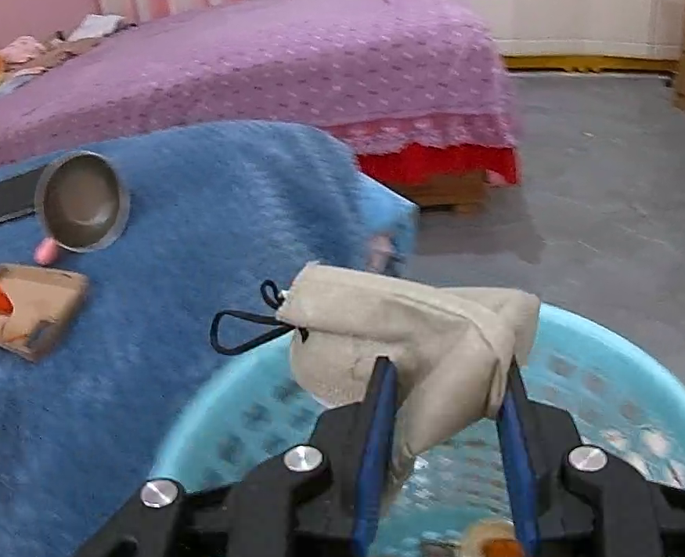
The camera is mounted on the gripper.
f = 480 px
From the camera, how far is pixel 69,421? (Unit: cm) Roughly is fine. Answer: 23 cm
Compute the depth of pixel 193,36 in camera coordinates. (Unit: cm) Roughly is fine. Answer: 139 cm
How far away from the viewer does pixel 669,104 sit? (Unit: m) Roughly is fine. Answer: 1.70 m
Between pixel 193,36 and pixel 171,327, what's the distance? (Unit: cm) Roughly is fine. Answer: 143 cm
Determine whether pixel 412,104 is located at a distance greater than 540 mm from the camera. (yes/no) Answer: yes
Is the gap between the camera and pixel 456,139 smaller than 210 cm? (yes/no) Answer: yes
